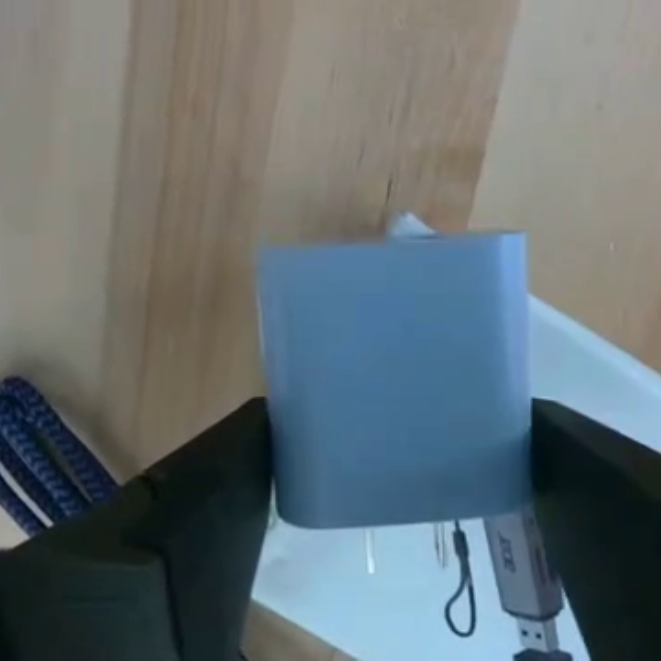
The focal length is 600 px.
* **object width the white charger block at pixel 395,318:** 0.04 m
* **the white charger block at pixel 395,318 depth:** 0.09 m
